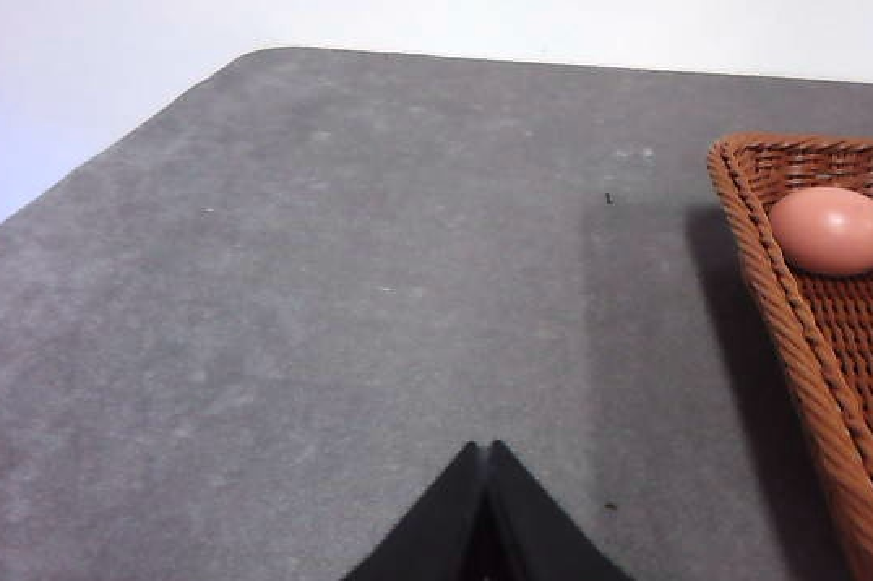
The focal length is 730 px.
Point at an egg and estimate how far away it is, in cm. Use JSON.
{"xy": [833, 231], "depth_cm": 35.5}
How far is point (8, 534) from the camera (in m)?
0.248
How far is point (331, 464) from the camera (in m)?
0.279
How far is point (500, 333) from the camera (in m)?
0.351
